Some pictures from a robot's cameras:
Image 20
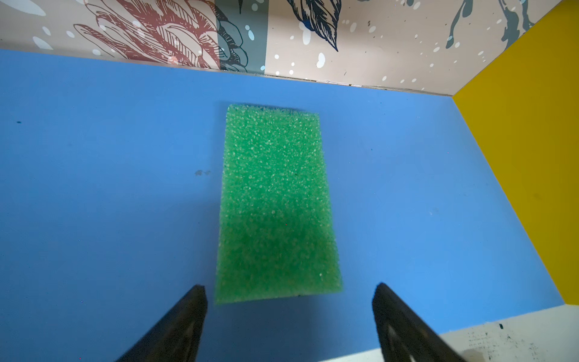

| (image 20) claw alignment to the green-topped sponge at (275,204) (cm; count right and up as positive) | [-0.7, 1.7] |
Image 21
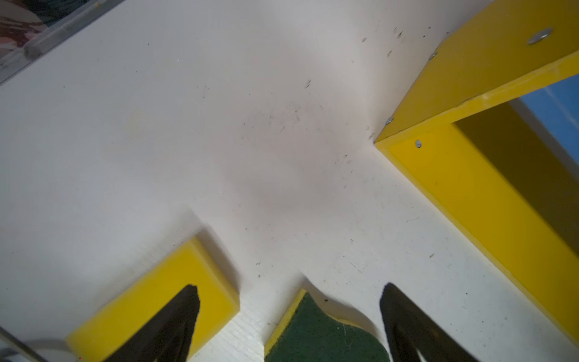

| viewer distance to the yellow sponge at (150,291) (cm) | 15.2 |
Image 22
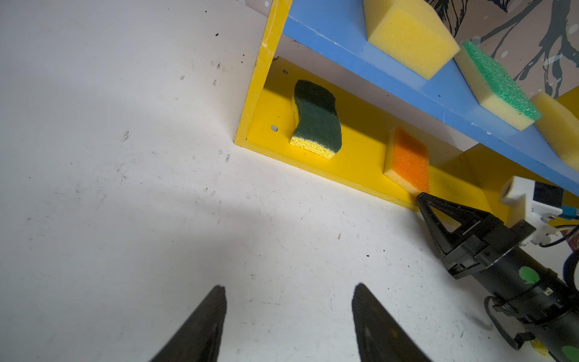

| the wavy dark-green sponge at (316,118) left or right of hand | right |
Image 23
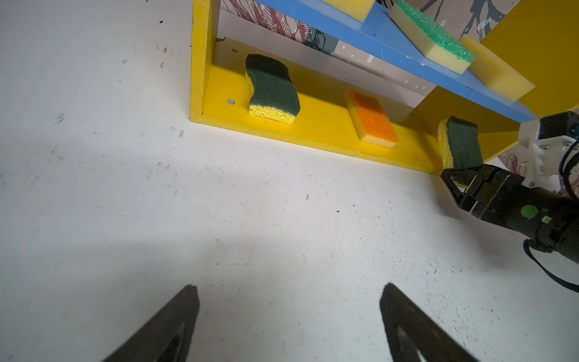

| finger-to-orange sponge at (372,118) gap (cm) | 33.3 |
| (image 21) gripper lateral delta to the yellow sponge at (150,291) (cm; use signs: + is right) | -10.2 |
